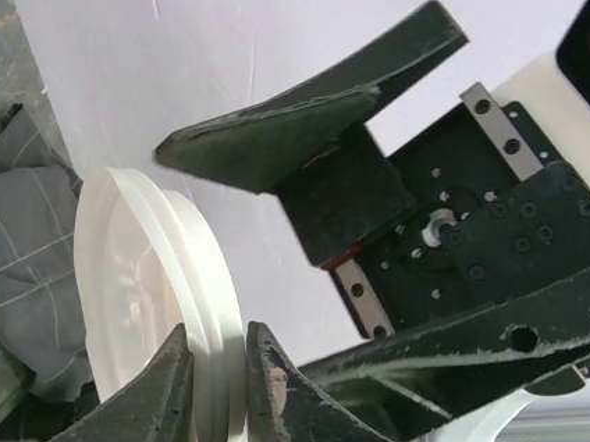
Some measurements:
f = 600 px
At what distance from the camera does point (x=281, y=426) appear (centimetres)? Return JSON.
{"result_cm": 8.3}
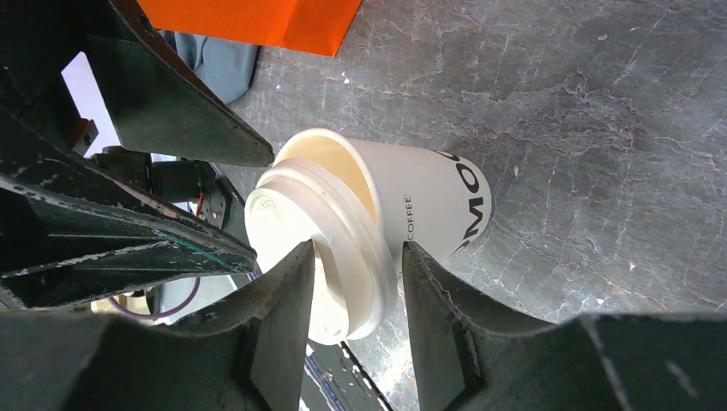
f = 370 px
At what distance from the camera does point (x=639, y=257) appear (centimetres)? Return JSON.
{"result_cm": 17.3}
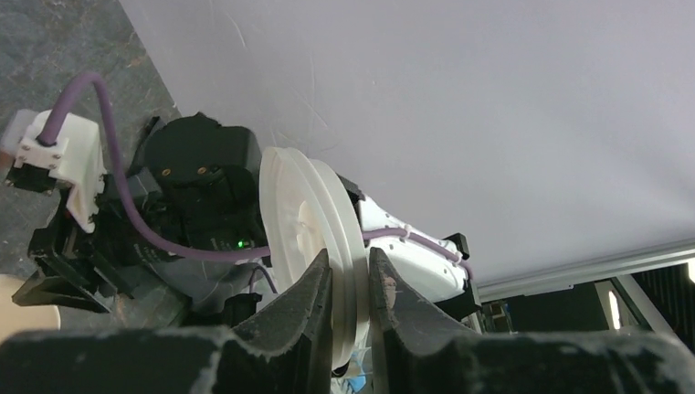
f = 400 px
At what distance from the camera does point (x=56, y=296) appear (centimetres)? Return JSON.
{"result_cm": 31.4}
